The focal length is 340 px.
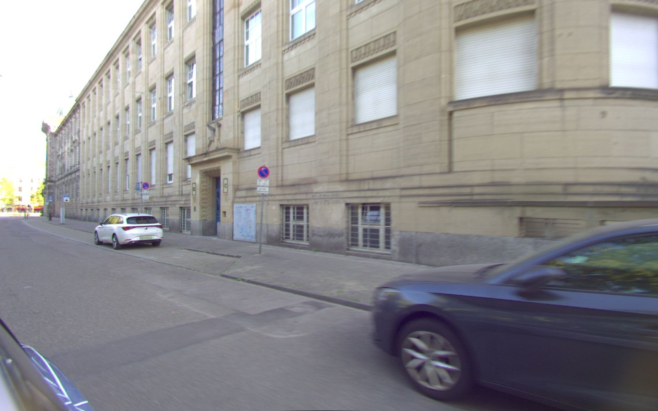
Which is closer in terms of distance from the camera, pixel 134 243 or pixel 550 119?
pixel 550 119

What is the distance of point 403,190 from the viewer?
9002mm

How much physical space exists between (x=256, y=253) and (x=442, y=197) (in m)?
6.24

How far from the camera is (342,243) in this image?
411 inches

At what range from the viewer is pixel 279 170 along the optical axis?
1317 cm

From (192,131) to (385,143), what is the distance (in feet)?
44.6

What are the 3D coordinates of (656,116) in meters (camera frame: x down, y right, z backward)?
(-1.78, 6.94, -7.12)

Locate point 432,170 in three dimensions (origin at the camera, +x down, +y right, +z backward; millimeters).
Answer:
(-823, 2684, -8457)

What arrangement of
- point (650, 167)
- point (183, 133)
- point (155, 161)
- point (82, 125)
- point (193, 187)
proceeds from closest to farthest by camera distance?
point (650, 167) → point (193, 187) → point (183, 133) → point (155, 161) → point (82, 125)

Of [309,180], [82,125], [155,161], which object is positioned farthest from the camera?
[82,125]

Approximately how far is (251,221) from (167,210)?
1137cm

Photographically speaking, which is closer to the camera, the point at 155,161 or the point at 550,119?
the point at 550,119

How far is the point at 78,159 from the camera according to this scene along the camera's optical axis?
47081mm

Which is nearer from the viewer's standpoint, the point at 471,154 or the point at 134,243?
the point at 471,154

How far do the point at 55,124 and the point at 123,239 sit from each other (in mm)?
69140

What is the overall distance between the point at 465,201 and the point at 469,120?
187 centimetres

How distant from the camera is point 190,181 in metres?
19.0

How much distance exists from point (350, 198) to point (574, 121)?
563 centimetres

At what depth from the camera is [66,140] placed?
5482 centimetres

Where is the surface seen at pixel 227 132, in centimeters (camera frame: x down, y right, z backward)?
(-326, -453, -1602)

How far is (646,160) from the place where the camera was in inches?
279

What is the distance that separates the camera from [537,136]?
289 inches

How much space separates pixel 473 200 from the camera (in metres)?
7.79
